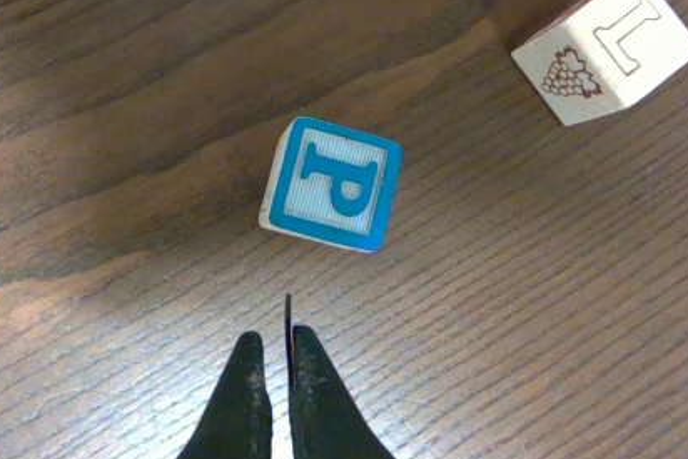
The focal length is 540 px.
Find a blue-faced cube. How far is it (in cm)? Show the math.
Position in the image: (331, 186)
Opposite edges: (272, 169), (392, 199)
Span in the image = √((392 − 272)² + (199 − 169)²) = 124 px
Real span ≈ 3.2 cm
Depth = focal length × real span ÷ span in the image = 540 × 3.2 ÷ 124 = 13.9 cm
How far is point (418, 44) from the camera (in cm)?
17.7
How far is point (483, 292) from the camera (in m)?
0.170
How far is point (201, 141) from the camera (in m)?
0.167
